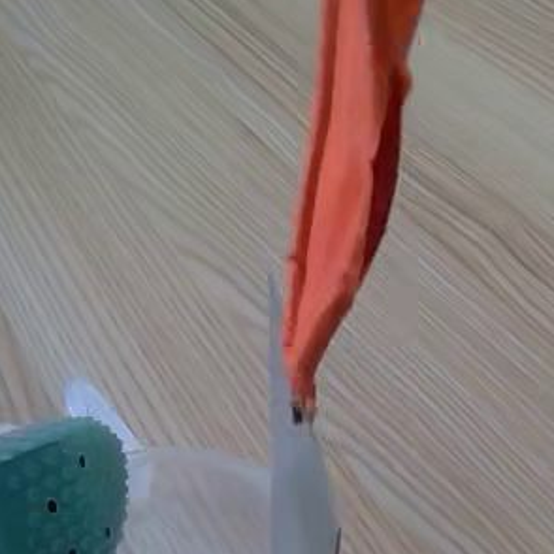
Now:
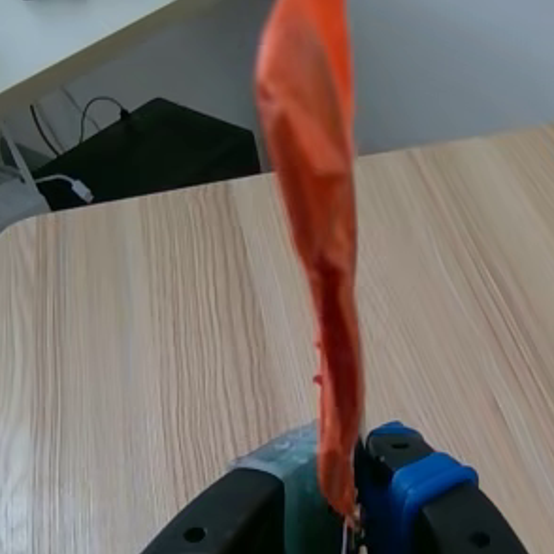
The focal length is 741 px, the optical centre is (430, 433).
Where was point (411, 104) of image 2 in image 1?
out of view
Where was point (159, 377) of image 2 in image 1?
out of view
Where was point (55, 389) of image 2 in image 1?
out of view
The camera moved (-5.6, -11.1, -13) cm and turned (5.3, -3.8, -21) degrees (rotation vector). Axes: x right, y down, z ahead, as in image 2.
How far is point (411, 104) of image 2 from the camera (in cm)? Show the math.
Match in image 1: out of view, so can't triangulate
Depth ≈ 134.3 cm
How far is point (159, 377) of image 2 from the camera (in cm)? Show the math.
Match in image 1: out of view, so can't triangulate
Depth ≈ 52.0 cm
